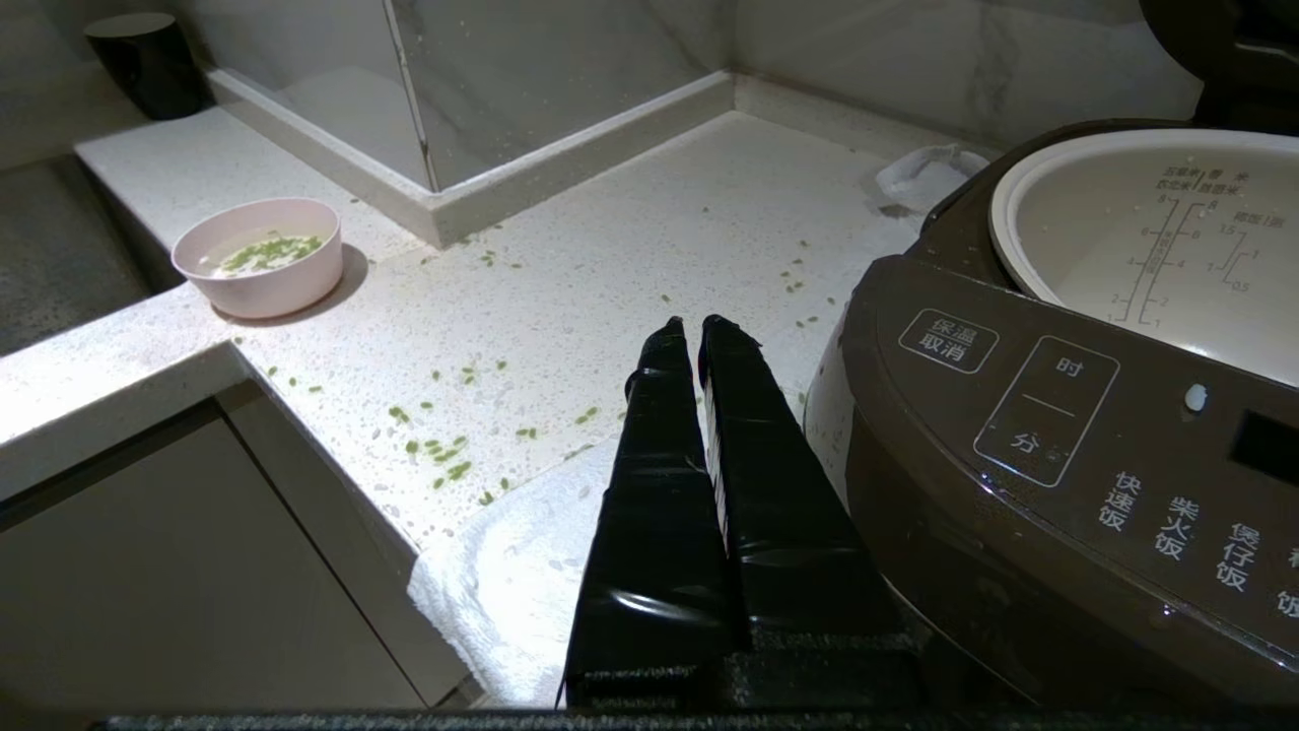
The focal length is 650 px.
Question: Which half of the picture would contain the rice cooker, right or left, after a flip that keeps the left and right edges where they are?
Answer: right

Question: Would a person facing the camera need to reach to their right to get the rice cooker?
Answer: no

